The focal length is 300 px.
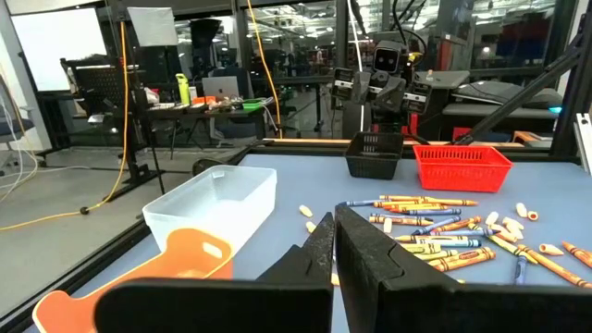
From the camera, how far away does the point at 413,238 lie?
1.324 feet

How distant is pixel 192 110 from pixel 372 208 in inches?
75.18

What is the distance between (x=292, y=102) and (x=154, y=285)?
3644 mm

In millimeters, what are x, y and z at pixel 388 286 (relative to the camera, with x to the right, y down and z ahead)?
(17, 22, 57)

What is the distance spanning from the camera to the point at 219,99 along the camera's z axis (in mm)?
2358

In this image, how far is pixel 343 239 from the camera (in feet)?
0.28

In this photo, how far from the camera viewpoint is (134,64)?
7.140 feet

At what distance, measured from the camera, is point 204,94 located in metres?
2.51

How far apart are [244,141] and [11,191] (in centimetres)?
232.1

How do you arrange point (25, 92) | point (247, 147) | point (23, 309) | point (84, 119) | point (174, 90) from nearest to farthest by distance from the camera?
point (23, 309)
point (247, 147)
point (84, 119)
point (174, 90)
point (25, 92)

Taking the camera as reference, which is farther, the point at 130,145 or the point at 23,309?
the point at 130,145

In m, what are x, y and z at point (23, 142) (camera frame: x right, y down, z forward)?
(-3.374, -0.323, 3.638)

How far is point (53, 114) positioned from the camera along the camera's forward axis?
383.8 cm

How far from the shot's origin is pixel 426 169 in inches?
21.19

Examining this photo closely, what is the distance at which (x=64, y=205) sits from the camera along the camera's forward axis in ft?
8.36

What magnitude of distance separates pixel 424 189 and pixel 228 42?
11.321ft

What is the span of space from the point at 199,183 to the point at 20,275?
1926mm

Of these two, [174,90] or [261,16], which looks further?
[261,16]

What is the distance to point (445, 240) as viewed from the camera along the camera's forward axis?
1.292 feet

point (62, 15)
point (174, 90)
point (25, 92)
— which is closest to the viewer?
point (174, 90)

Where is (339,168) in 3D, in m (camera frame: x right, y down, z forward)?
(0.093, -0.001, 0.678)

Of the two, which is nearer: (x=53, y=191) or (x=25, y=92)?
(x=53, y=191)

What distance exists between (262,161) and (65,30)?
13.052ft
